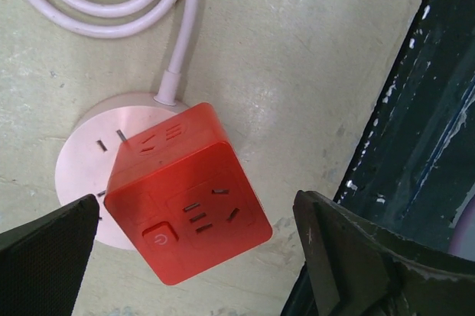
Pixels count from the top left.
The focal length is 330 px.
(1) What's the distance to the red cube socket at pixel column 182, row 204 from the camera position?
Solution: Somewhere near 141 mm.
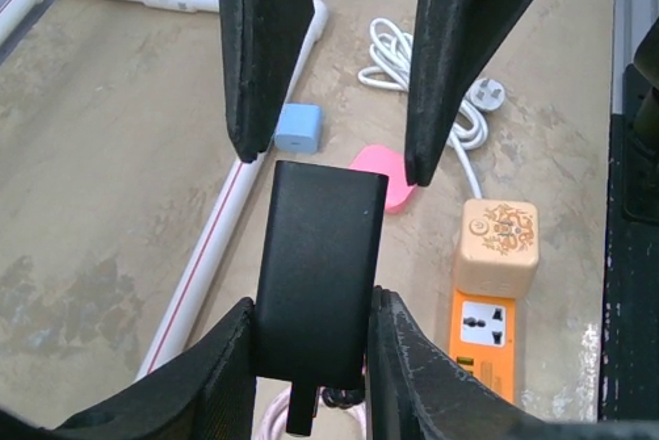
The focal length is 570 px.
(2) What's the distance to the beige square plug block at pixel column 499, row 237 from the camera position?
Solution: Somewhere near 412 mm.
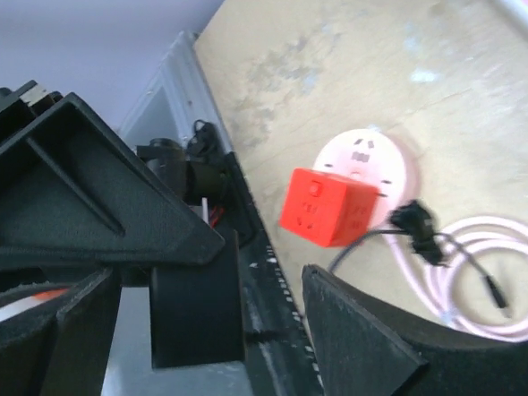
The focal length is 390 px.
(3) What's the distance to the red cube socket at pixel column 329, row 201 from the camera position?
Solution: Somewhere near 337 mm.
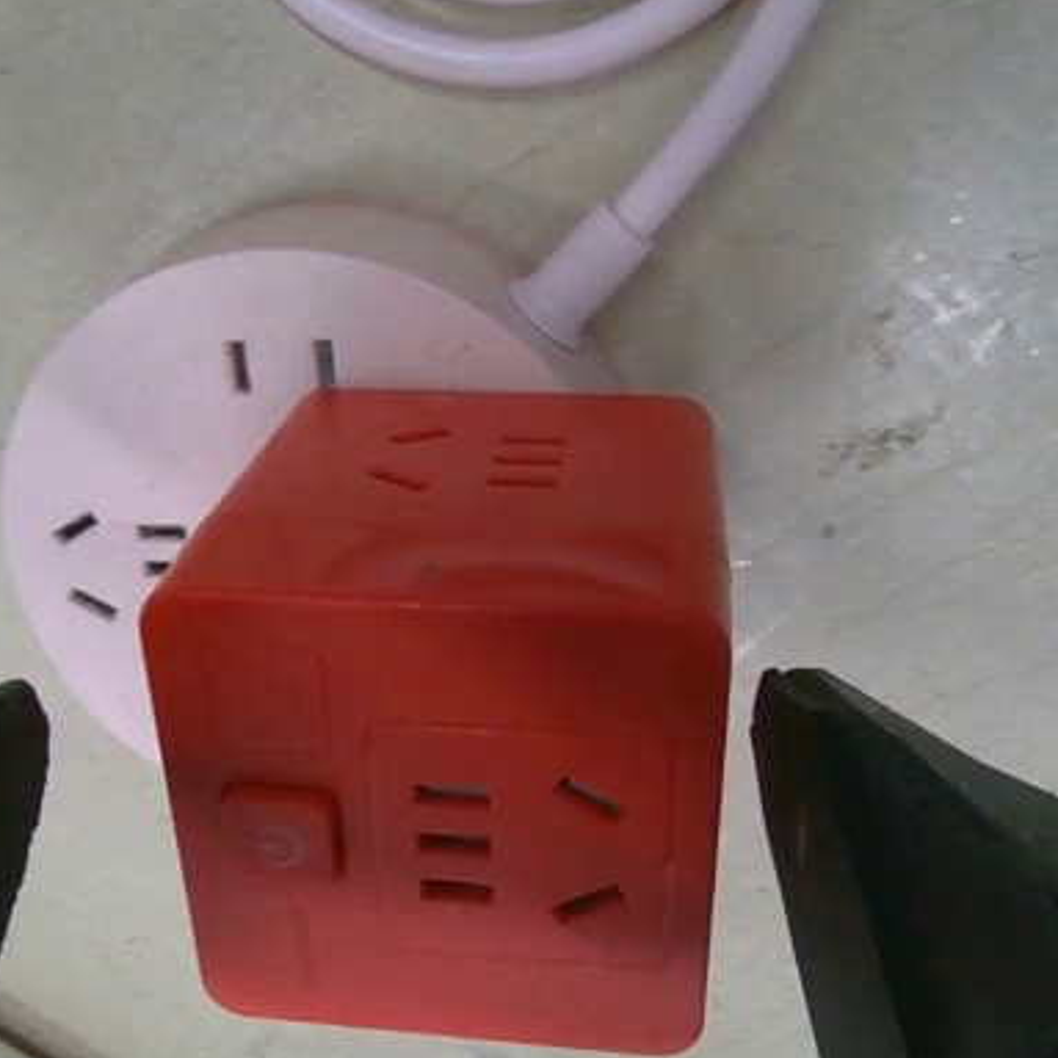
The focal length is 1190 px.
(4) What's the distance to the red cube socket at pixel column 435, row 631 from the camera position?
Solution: Somewhere near 113 mm.
